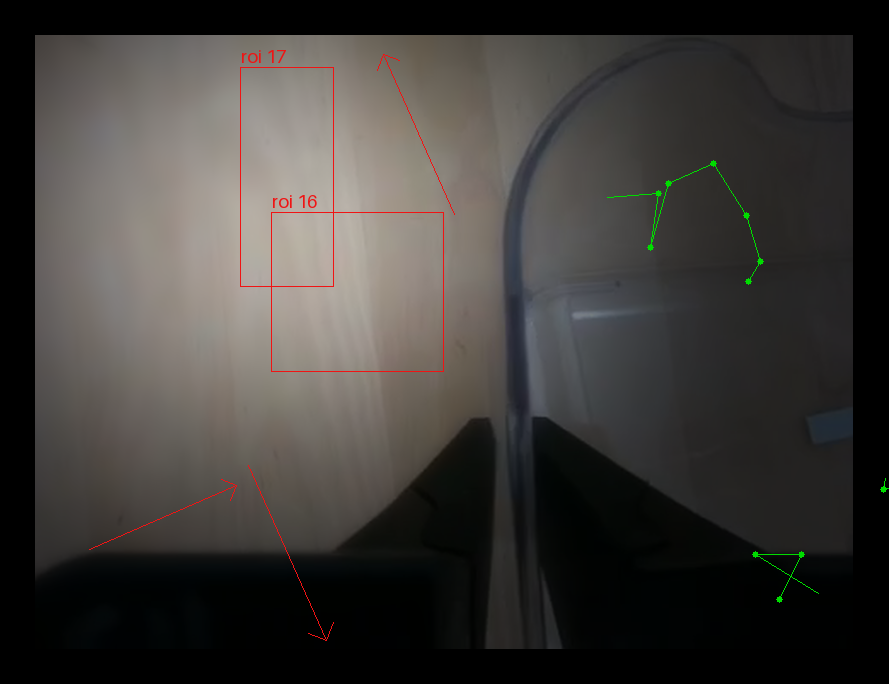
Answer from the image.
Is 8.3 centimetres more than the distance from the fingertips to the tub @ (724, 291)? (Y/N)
N
